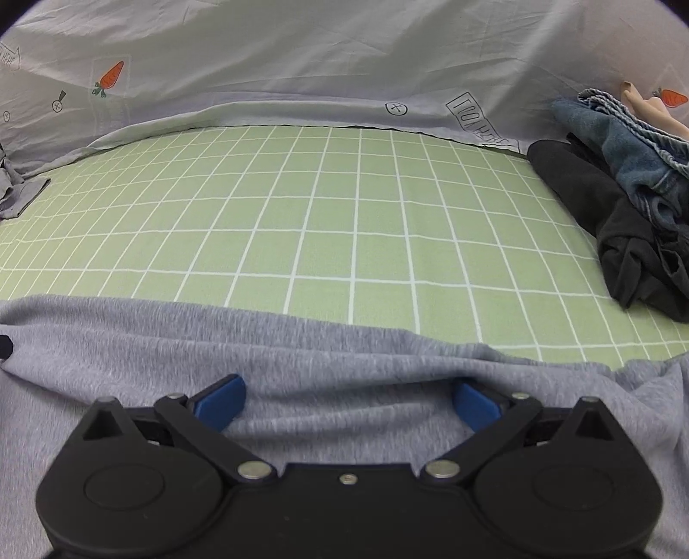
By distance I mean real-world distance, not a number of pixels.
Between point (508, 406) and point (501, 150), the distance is 390 millimetres.
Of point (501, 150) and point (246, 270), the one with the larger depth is point (501, 150).
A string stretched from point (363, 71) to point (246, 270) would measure 313 millimetres.
